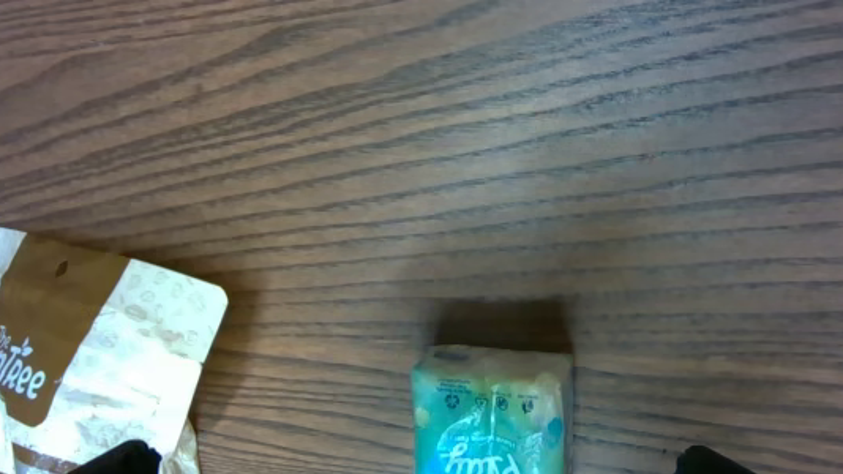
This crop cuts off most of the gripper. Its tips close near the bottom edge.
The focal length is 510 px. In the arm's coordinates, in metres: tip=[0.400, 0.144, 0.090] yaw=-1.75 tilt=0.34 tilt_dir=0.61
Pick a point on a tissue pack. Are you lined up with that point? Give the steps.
Tissue pack: pixel (496, 460)
Spot straight below the gripper: (487, 347)
Offset right in the picture ≈ 0.007 m
Offset up in the picture ≈ -0.027 m
Picture right, in the arm's axes = (cos(yaw), sin(yaw)) = (cos(-1.75), sin(-1.75)) = (-0.178, -0.984)
Picture up, in the arm's axes = (-sin(yaw), cos(yaw)) = (0.984, -0.178)
Move = offset right × picture right + offset up × picture up = 0.007 × (-0.178, -0.984) + (-0.027) × (0.984, -0.178) = (-0.028, -0.002) m
Goal = tip + move = (0.400, 0.144) + (-0.028, -0.002) = (0.372, 0.142) m
Length of the move = √((-0.028)² + (-0.002)²) = 0.028 m
Lined up (within 0.02 m)? 0.028 ≥ 0.02, so no
